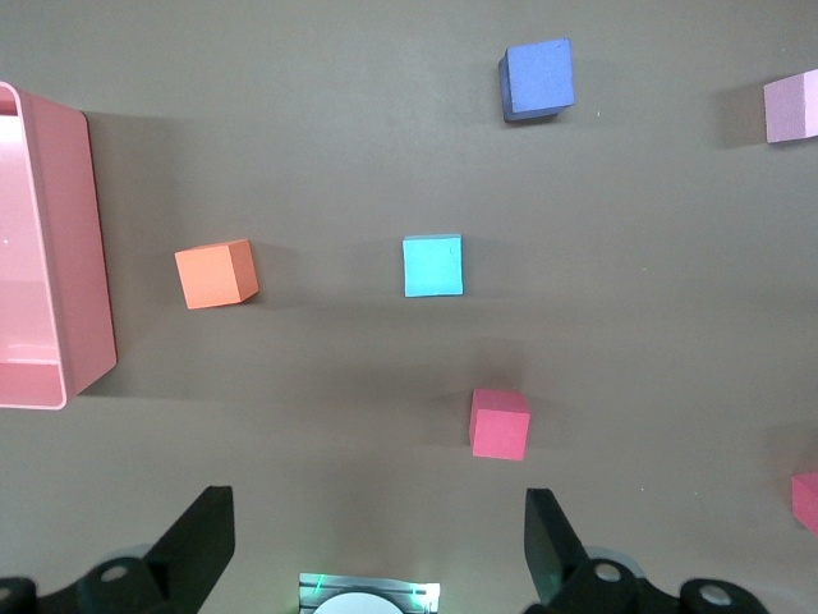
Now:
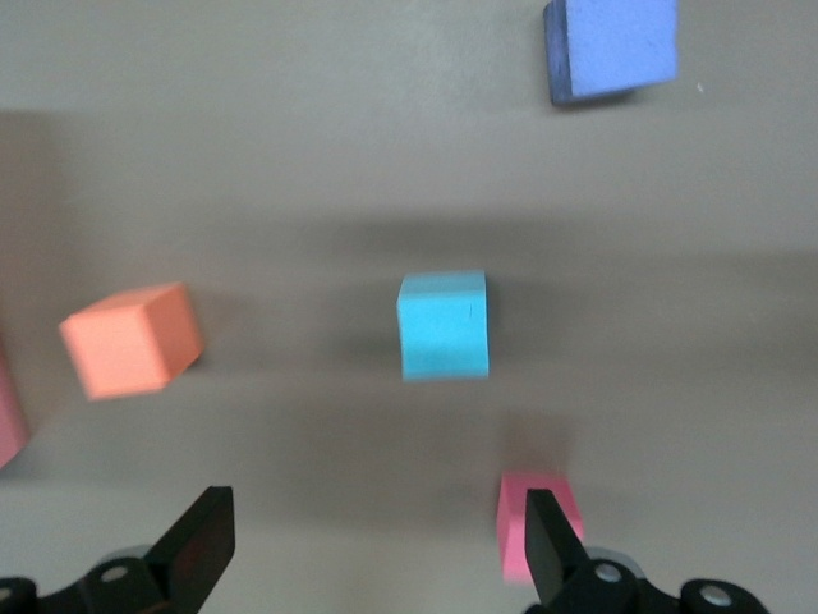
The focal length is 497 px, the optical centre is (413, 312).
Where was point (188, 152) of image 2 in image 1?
[264, 147]
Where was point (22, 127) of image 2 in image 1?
[153, 127]
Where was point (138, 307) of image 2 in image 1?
[223, 247]
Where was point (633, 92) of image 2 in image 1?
[555, 115]
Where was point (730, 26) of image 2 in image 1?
[613, 77]
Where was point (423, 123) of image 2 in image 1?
[421, 132]
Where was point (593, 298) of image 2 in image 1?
[535, 253]
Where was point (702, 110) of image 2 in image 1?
[600, 128]
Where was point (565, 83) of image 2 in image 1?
[509, 106]
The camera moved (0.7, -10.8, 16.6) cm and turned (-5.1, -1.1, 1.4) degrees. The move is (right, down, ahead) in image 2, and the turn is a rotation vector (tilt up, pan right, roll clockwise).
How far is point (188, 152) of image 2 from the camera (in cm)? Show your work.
Match in image 1: (264, 147)
Lens distortion: small
Without the rotation = (264, 147) rotated by (5.1, 1.1, -1.4) degrees = (265, 101)
Shift in x = 265 - 188 = 77 px
Pixels from centre = 265 - 413 = -148 px
Depth = (focal length · move right - pixels from centre · move ahead) / shift = (497 · 0.7 - (-148) · 16.6) / 77 = (347.9 - (-2456.8)) / 77 = 2804.7 / 77 = 36.4 cm
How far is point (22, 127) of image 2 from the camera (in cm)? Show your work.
Match in image 1: (153, 127)
Lens distortion: small
Without the rotation = (153, 127) rotated by (5.1, 1.1, -1.4) degrees = (150, 84)
Shift in x = 150 - 22 = 128 px
Pixels from centre = 150 - 413 = -263 px
Depth = (focal length · move right - pixels from centre · move ahead) / shift = (497 · 0.7 - (-263) · 16.6) / 128 = (347.9 - (-4365.8)) / 128 = 4713.7 / 128 = 36.8 cm
